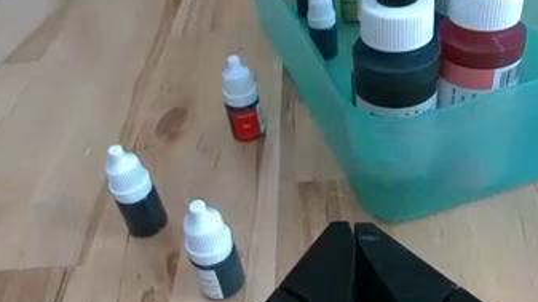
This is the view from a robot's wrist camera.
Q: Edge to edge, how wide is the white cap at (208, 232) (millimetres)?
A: 18 mm.
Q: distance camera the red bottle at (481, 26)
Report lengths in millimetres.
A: 195 mm.
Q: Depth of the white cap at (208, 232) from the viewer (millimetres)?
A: 196 mm.
